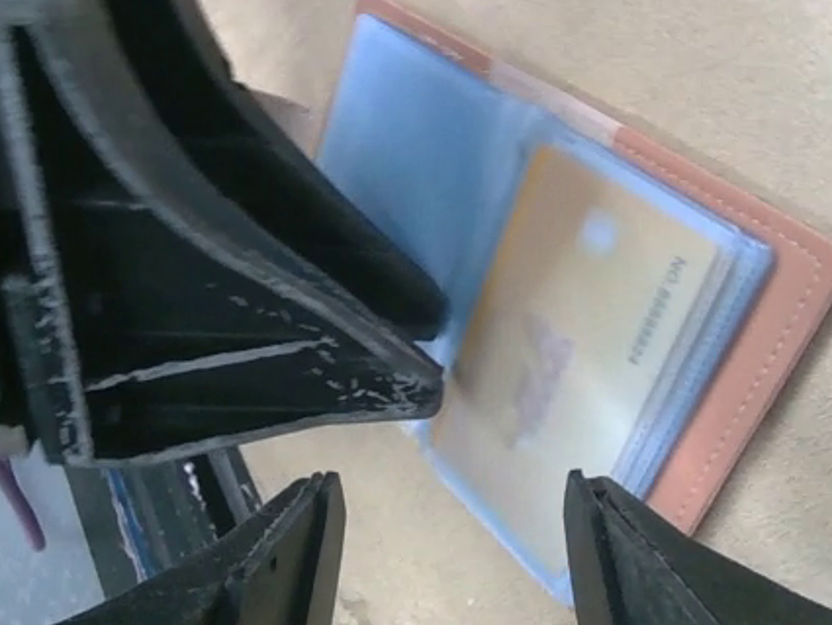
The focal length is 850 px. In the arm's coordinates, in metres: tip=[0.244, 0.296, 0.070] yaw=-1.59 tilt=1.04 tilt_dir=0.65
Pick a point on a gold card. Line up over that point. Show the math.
Gold card: at (603, 265)
Going straight down, the gripper lands at: (638, 470)
Error right in the picture ≈ -0.007 m
Error up in the picture ≈ 0.045 m
Picture right, in the arm's axes = (cos(yaw), sin(yaw)) = (cos(-1.59), sin(-1.59)) = (-0.019, -1.000)
Picture up, in the arm's axes = (-sin(yaw), cos(yaw)) = (1.000, -0.019)
Move = error right * picture right + error up * picture up = -0.007 * (-0.019, -1.000) + 0.045 * (1.000, -0.019) = (0.045, 0.006) m
Target = tip + move = (0.244, 0.296) + (0.045, 0.006) = (0.289, 0.302) m
Distance to move = sqrt(0.045^2 + 0.006^2) = 0.045 m
Lined up before the move (within 0.02 m)? 0.045 >= 0.02, so no
